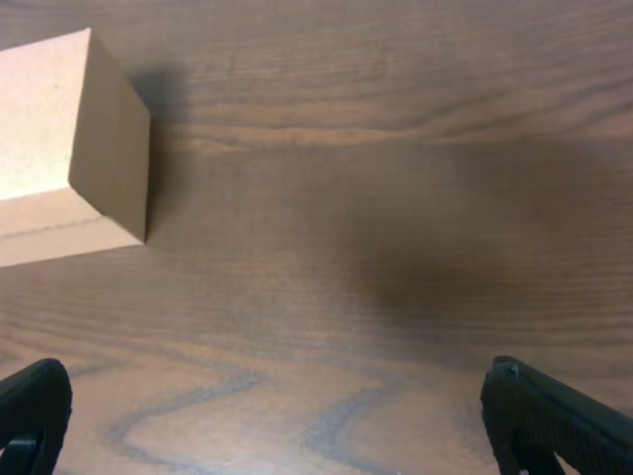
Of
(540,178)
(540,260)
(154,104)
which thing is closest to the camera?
(540,260)

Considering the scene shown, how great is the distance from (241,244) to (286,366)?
0.10 m

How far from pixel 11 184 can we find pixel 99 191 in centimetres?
5.1

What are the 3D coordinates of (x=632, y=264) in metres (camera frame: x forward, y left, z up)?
(0.283, -0.193, -0.017)

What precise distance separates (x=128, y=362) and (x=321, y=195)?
0.18m

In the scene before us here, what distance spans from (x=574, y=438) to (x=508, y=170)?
0.28 meters

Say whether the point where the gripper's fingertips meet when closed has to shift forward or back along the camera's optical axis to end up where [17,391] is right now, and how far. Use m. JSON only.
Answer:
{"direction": "back", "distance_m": 0.019}

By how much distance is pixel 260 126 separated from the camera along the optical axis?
359 millimetres

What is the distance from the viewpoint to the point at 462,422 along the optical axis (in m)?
0.26

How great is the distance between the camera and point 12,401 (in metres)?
0.07

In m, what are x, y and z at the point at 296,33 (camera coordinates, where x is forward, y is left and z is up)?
(0.396, 0.020, 0.189)

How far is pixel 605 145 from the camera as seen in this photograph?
0.32 m

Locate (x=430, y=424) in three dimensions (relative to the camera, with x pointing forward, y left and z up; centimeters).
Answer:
(26.0, -6.6, -11.0)

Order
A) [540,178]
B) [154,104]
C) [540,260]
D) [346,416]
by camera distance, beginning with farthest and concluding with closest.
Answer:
[154,104] > [540,178] > [540,260] > [346,416]

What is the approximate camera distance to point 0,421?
2.77 inches

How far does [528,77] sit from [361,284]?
210mm

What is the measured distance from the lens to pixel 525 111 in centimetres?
33.4

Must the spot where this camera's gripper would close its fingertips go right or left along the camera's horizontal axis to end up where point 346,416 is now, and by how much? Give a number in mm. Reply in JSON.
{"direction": "right", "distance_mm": 28}

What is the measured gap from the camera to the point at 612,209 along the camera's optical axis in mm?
298

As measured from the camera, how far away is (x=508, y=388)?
8.7cm

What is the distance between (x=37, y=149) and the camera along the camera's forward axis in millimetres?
248

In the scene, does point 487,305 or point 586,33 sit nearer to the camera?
point 487,305

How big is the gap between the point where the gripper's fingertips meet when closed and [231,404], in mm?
200

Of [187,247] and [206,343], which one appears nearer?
[206,343]

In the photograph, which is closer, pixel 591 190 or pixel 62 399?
pixel 62 399

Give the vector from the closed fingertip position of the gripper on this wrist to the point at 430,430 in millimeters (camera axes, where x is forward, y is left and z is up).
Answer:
(164, -76, -79)

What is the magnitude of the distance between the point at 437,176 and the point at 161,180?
8.63 inches
